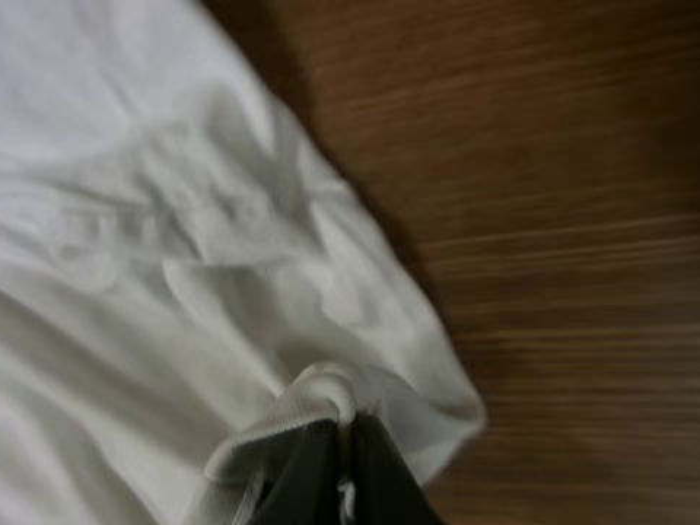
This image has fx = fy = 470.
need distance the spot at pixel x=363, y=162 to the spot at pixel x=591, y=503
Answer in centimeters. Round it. 11
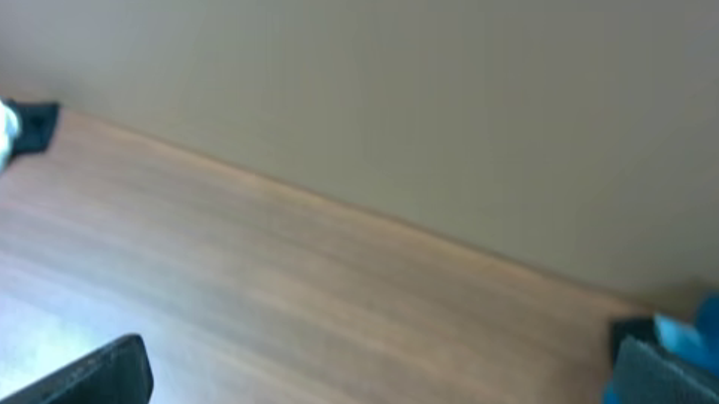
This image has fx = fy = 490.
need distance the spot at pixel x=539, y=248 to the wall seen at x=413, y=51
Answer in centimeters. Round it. 26
